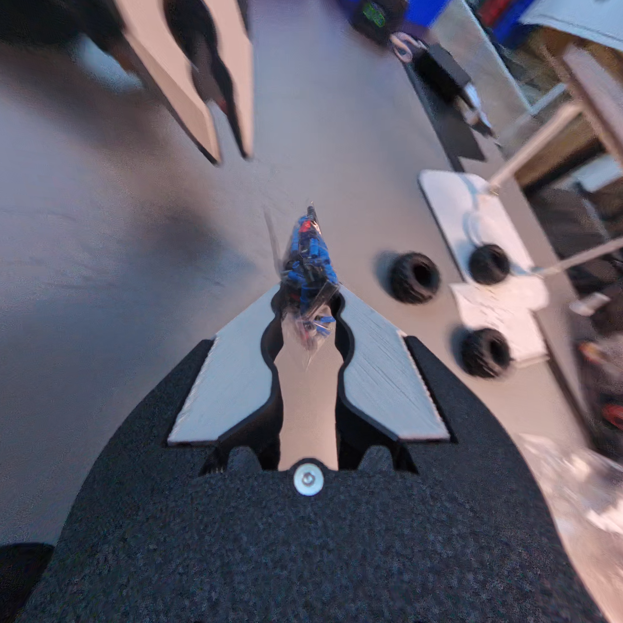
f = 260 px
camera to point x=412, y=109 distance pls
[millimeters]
Roughly 415mm.
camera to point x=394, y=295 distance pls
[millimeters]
Roughly 266mm.
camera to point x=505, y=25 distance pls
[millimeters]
Roughly 3336mm.
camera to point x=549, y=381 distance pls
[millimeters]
Roughly 324mm.
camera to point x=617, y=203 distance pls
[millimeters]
Roughly 2856mm.
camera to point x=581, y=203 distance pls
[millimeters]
Roughly 2706mm.
